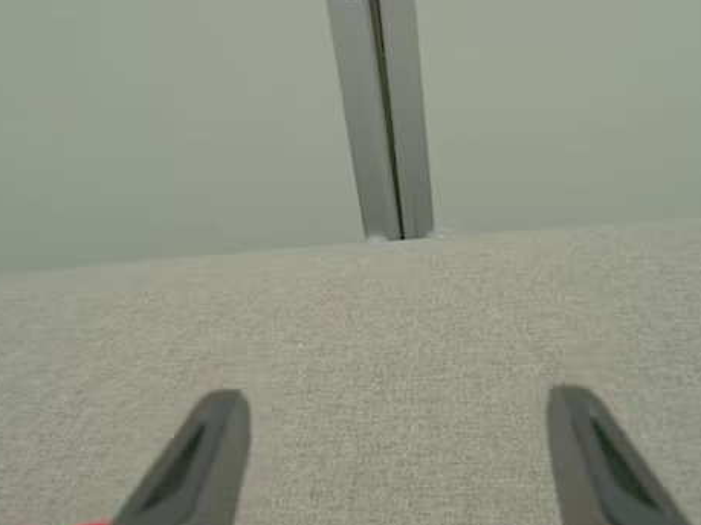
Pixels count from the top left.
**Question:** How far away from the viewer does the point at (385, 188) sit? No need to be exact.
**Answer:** 0.76 meters

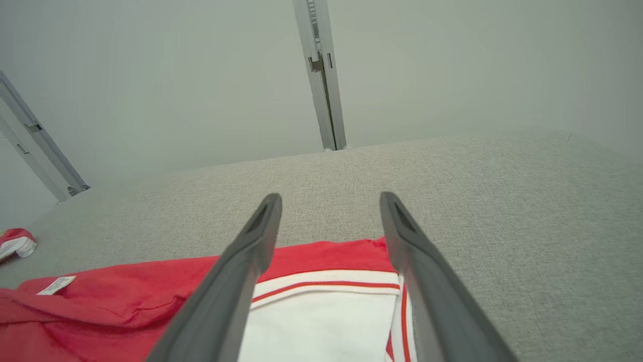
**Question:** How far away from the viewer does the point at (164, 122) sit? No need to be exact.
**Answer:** 0.78 meters

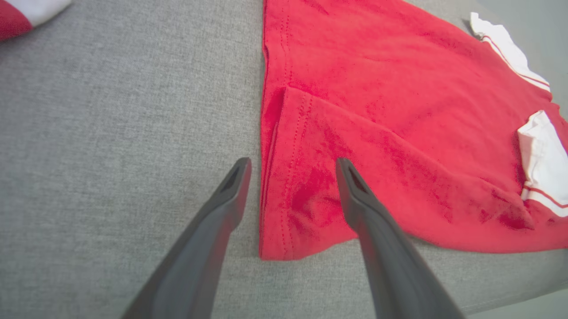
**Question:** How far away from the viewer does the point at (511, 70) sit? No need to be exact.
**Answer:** 0.27 meters

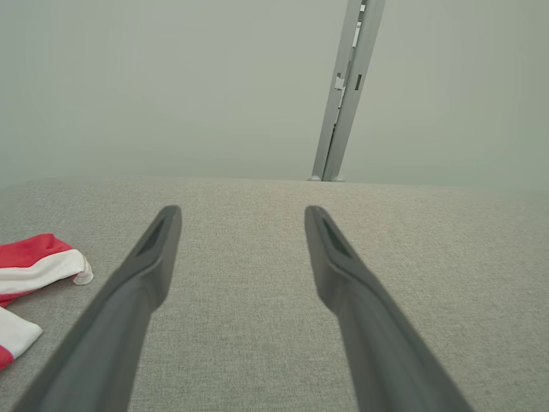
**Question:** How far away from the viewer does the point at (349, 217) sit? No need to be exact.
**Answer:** 0.42 meters

